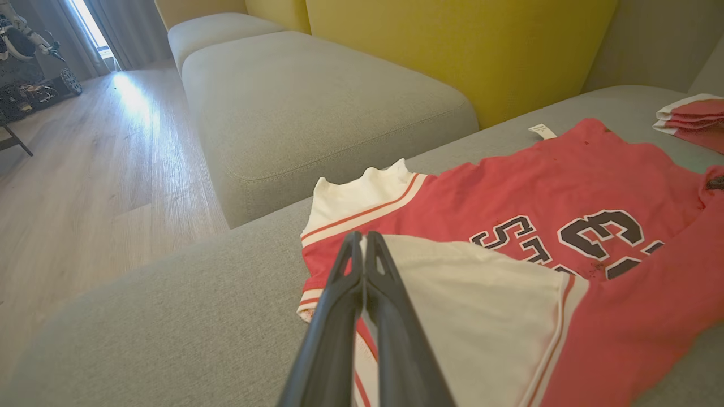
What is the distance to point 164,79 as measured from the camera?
2157 mm

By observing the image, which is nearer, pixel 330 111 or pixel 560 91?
pixel 330 111

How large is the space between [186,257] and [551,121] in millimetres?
538

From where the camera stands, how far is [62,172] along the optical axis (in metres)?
1.211

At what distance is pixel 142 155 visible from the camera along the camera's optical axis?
1.262 m

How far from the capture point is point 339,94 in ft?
1.948

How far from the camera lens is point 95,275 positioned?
2.514 ft

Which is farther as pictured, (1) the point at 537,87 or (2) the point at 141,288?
(1) the point at 537,87

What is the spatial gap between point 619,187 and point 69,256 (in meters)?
1.311

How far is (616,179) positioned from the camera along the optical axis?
0.937ft

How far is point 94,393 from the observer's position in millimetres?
197

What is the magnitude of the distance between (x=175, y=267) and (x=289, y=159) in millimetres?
246

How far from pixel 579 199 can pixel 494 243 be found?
0.110 meters

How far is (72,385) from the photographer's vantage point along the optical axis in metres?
0.204

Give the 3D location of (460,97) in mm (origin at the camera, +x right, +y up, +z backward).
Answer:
(225, 270, -625)

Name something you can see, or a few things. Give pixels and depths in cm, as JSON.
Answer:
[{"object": "little white tag", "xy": [543, 131], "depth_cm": 37.2}, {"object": "yellow cushion", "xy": [452, 46], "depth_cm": 64.8}, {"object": "wooden floor", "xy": [84, 169], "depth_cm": 121.0}]

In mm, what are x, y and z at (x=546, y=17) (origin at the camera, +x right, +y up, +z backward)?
(345, 372, -496)
